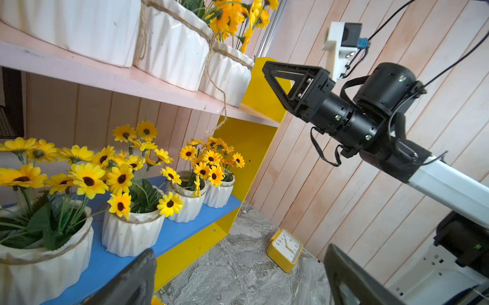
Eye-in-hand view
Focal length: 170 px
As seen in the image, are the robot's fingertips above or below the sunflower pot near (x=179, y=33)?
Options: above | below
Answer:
below
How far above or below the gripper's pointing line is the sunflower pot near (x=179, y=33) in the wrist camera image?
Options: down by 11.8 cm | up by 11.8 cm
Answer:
up by 11.8 cm
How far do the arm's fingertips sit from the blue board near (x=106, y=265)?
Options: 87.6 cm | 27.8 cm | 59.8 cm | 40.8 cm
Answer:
27.8 cm
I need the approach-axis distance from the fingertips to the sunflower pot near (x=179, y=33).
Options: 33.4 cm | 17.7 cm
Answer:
17.7 cm
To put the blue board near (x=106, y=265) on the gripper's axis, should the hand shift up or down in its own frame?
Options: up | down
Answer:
down
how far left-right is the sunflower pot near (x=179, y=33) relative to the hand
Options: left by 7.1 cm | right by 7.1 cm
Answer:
left by 7.1 cm
